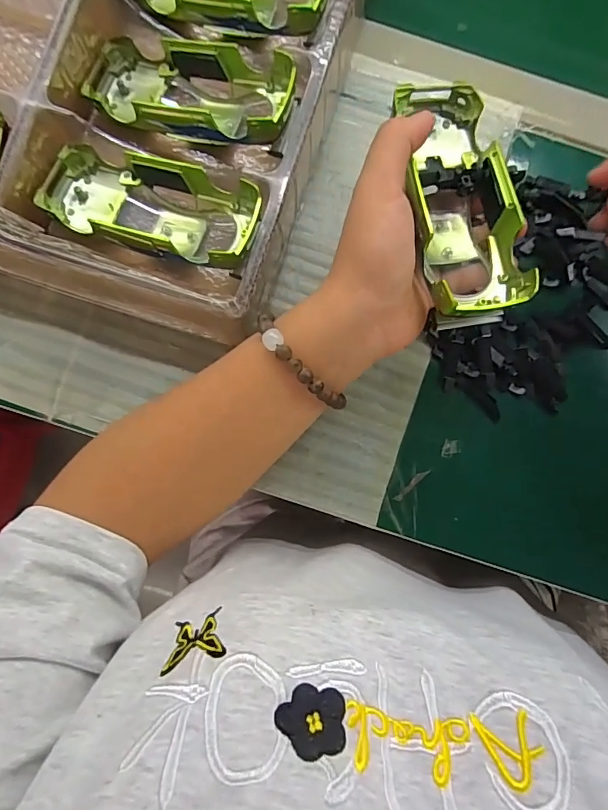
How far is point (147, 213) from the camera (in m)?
0.253
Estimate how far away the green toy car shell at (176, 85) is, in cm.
28.5
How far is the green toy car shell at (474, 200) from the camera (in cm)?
25.4
